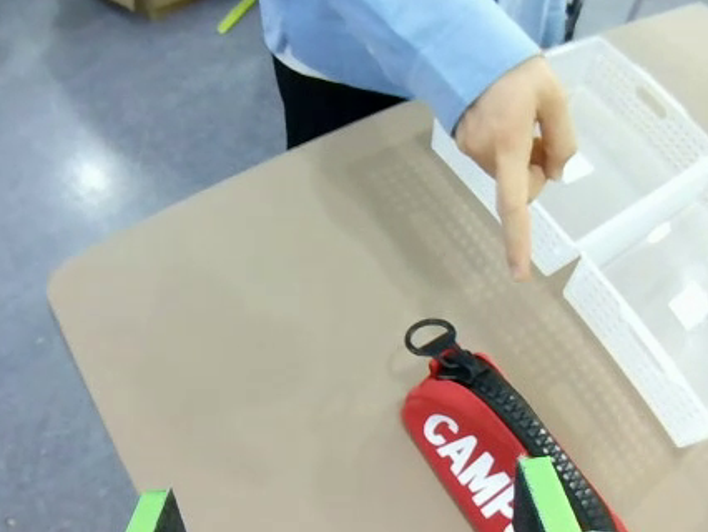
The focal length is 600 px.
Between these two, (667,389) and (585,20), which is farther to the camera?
(585,20)

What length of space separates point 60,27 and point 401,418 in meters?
2.320

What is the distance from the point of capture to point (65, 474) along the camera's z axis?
124.6 cm

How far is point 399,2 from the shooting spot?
434mm

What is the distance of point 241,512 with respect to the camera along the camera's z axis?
0.440m

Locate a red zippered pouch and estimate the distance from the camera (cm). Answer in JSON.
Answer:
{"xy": [492, 461], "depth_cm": 43.4}

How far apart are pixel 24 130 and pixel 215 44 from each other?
0.752 meters

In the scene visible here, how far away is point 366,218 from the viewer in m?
0.596

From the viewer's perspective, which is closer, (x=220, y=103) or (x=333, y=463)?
(x=333, y=463)

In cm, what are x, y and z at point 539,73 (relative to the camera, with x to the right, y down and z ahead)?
(13.4, -13.8, 40.6)

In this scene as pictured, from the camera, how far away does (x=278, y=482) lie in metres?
0.456

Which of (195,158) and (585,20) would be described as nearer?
(195,158)

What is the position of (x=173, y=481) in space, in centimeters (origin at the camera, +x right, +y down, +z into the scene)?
(-14.3, 17.2, 44.6)

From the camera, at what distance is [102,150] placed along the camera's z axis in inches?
70.32

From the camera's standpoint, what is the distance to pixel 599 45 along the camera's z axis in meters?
0.695

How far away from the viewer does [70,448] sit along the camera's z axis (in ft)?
4.213

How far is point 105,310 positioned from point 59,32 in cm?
209.8

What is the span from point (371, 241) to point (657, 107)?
0.410m
